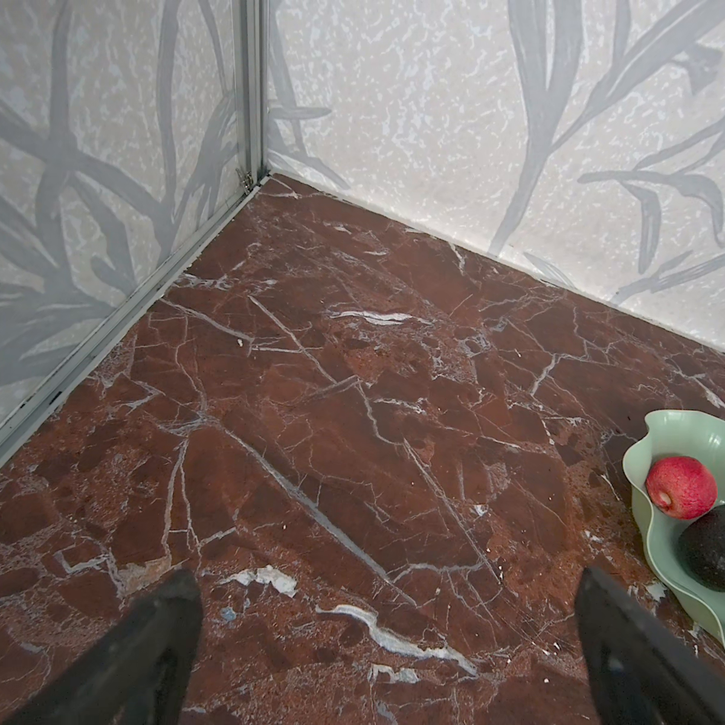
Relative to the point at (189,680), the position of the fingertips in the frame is higher.
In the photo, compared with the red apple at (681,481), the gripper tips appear lower.
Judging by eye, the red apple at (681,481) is 0.383m from the camera.
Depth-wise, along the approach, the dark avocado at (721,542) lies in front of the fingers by 0.185m.
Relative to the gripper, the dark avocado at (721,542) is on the right.
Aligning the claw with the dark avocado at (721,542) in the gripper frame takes 0.294m to the right and 0.202m down.
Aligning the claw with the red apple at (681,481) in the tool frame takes 0.281m to the right and 0.179m down.
